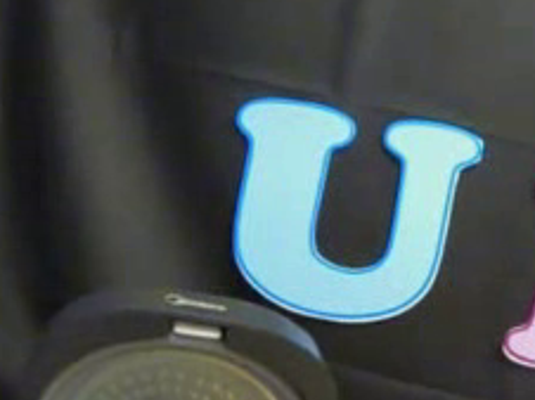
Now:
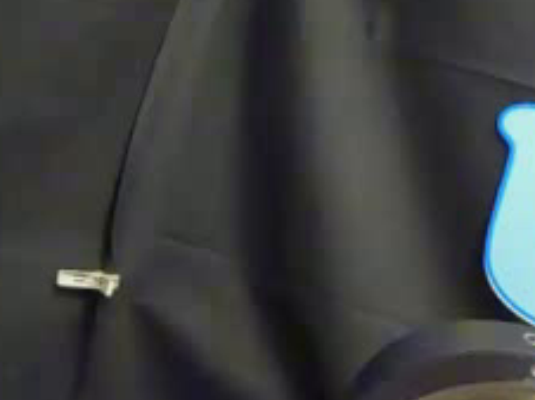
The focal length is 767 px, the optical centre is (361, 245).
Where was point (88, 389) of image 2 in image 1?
out of view
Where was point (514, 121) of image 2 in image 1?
[252, 116]
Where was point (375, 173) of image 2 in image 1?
[125, 178]
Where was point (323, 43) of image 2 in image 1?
[71, 58]
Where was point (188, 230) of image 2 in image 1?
out of view
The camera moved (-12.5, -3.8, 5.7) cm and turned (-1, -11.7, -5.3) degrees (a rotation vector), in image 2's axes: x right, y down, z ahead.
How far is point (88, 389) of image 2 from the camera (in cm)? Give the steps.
In image 1: out of view, so can't triangulate
Depth ≈ 108.9 cm
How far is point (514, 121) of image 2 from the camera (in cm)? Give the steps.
In image 1: (252, 116)
Lens distortion: too large to triangulate
Depth ≈ 100.0 cm
